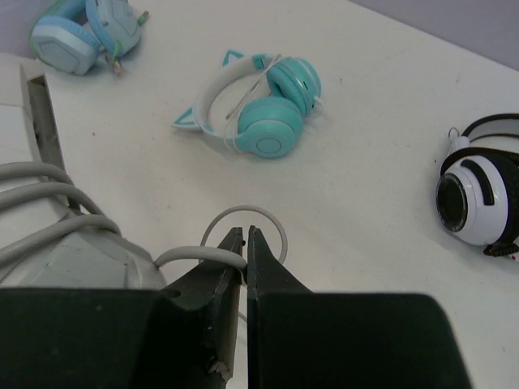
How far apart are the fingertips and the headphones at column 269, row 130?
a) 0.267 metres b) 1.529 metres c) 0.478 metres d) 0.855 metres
a)
